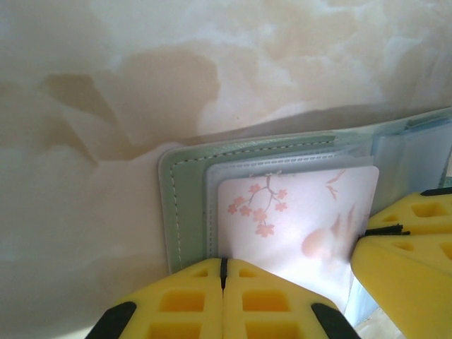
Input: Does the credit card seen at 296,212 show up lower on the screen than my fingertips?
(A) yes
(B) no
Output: (B)
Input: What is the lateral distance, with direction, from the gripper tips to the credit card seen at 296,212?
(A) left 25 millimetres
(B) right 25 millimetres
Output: (B)
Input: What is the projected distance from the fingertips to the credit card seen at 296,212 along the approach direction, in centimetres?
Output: 0.9 centimetres
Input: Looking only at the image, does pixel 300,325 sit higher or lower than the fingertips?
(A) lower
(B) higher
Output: (A)
